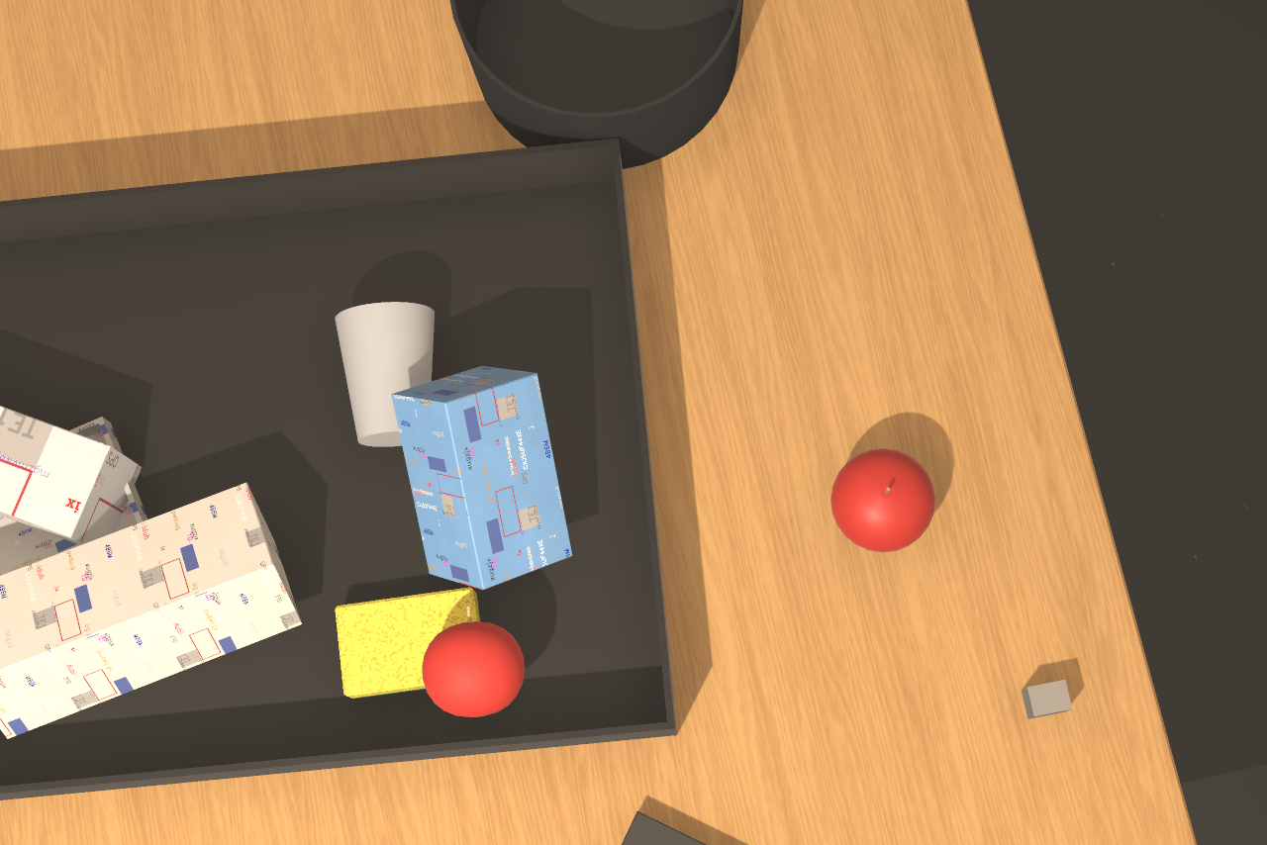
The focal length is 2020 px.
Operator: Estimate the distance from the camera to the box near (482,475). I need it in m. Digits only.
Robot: 1.3
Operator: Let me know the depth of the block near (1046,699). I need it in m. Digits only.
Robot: 1.3
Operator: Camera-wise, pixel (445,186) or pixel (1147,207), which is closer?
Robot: pixel (445,186)
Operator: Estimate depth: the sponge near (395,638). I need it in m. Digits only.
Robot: 1.4
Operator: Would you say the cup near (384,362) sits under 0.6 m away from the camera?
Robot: no
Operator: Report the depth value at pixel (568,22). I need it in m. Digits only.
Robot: 1.5
